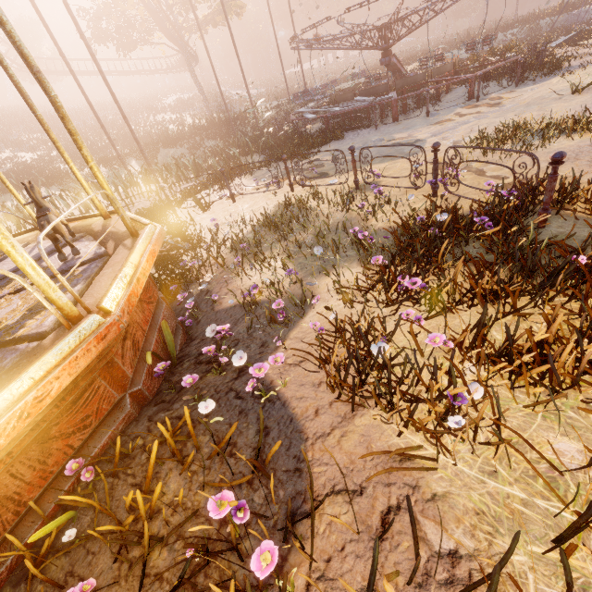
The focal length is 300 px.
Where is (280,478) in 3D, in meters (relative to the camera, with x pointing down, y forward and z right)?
(1.32, 2.13, -0.11)

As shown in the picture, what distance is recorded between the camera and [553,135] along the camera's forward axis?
663 cm

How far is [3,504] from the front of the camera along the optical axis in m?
2.04

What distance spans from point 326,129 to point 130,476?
48.1ft

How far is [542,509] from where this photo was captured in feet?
4.79

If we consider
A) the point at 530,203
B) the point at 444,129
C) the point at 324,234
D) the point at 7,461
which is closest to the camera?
the point at 7,461

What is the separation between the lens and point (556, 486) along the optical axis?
1.54 metres

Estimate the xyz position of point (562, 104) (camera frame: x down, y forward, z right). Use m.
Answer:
(-5.40, 8.33, 7.51)

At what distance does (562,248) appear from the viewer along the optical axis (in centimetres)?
337

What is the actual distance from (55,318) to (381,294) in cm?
359

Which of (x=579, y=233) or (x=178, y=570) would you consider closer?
(x=178, y=570)

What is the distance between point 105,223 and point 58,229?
118 cm

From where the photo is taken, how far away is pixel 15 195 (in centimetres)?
562

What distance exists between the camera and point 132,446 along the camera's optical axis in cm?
267

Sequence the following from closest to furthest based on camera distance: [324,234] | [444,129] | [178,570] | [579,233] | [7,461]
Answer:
[178,570], [7,461], [579,233], [324,234], [444,129]

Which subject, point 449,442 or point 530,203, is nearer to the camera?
point 449,442

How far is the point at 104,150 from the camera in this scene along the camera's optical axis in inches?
1014

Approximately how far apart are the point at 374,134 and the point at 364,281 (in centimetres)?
1022

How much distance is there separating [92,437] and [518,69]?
17312 millimetres

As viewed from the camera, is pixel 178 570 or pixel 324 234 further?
pixel 324 234

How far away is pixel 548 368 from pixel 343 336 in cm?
162

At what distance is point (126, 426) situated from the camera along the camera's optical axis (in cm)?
289

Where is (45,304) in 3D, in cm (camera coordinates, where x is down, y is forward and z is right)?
(6, 215, -182)
